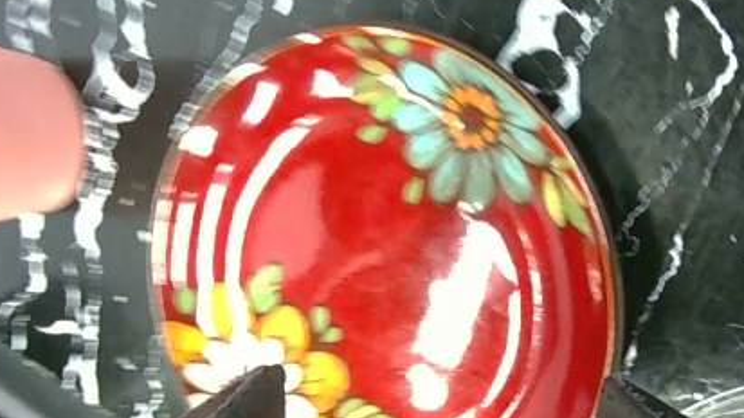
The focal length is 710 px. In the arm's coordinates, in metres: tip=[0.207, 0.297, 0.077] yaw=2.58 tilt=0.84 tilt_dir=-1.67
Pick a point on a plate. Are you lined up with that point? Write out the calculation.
Plate: at (382, 283)
Going straight down, the gripper lands at: (521, 343)
Error right in the image: about -0.047 m
Error up in the image: about 0.014 m
Image right, in the arm's axes = (cos(yaw), sin(yaw)) = (cos(2.58), sin(2.58)) = (-0.846, 0.533)
Image up, in the arm's axes = (-sin(yaw), cos(yaw)) = (-0.533, -0.846)
Move = error right * image right + error up * image up = -0.047 * (-0.846, 0.533) + 0.014 * (-0.533, -0.846) = (0.032, -0.037) m
Target = tip + move = (0.207, 0.297) + (0.032, -0.037) = (0.239, 0.260) m
Length of the move = sqrt(0.032^2 + (-0.037)^2) = 0.049 m
Lined up (within 0.02 m)? 0.049 >= 0.02, so no
